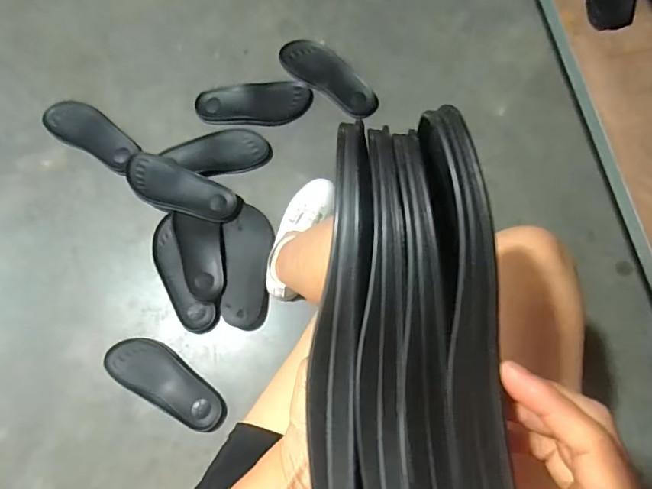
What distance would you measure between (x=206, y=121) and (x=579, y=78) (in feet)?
2.301

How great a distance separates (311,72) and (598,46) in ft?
1.701

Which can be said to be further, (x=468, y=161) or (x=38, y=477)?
(x=38, y=477)

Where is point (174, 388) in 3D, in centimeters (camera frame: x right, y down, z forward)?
(-26.7, 25.4, 80.3)

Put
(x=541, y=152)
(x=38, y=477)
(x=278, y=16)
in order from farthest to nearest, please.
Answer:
(x=278, y=16) → (x=541, y=152) → (x=38, y=477)

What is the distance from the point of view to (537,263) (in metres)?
0.391

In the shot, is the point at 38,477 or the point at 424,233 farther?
the point at 38,477

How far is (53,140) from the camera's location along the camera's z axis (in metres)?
0.901

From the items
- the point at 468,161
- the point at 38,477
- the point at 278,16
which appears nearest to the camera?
the point at 468,161

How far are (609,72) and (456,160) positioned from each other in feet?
2.429

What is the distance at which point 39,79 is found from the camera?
969 mm

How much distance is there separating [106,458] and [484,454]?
785mm

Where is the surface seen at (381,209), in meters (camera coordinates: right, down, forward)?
(0.028, -0.017, 0.226)

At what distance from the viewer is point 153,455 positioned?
2.569 ft

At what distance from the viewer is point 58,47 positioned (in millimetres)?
981

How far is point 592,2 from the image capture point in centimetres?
77.1

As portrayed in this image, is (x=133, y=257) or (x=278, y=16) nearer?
(x=133, y=257)

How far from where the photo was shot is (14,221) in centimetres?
89.9

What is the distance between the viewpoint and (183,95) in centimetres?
95.5

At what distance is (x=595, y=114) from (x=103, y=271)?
90.1 cm

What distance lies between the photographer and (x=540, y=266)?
0.390 metres

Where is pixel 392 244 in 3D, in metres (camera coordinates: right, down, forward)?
(0.033, 0.000, 0.223)

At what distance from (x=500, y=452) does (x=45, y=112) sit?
1.048 meters
